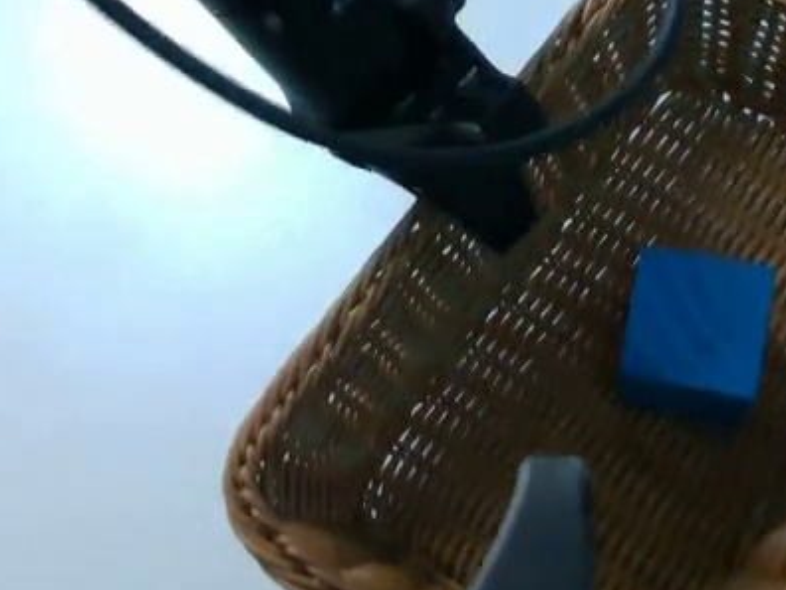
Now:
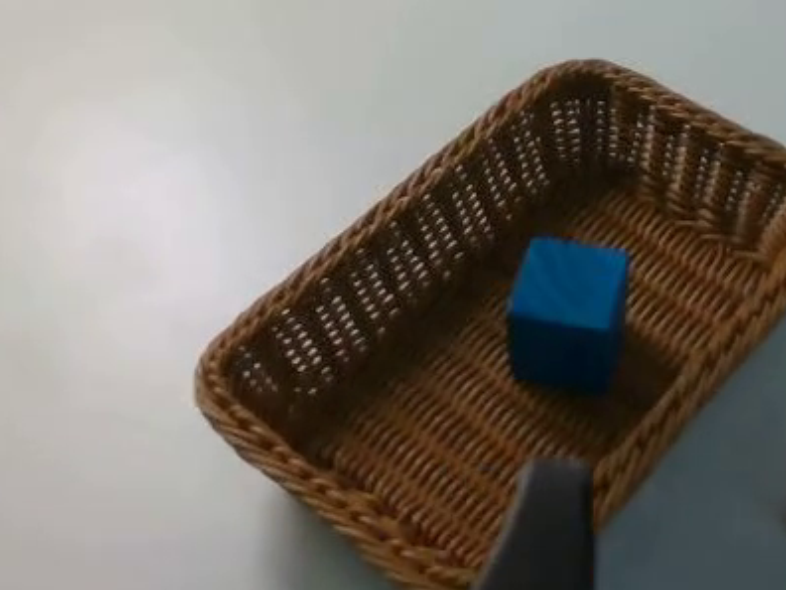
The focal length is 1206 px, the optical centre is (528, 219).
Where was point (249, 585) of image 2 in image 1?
out of view
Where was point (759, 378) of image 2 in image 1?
out of view
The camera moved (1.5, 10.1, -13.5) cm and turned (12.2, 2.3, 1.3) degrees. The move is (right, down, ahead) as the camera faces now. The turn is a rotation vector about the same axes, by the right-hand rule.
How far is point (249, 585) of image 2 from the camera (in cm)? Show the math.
Match in image 1: out of view, so can't triangulate
Depth ≈ 54.5 cm
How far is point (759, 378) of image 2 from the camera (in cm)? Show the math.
Match in image 1: out of view, so can't triangulate
Depth ≈ 61.0 cm
